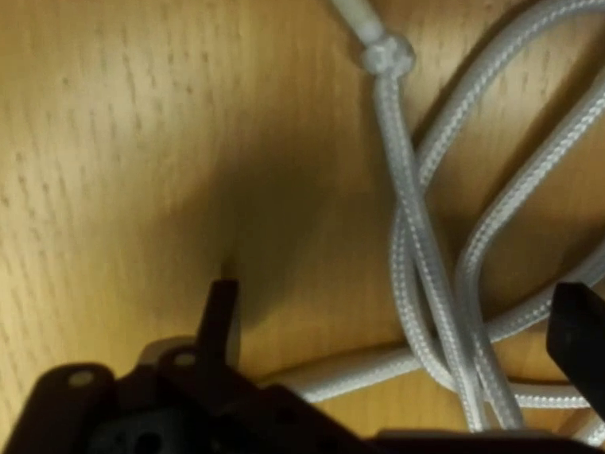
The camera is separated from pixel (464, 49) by 137 mm.
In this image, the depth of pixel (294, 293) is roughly 160 mm.
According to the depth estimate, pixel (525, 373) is 175 mm from the camera.
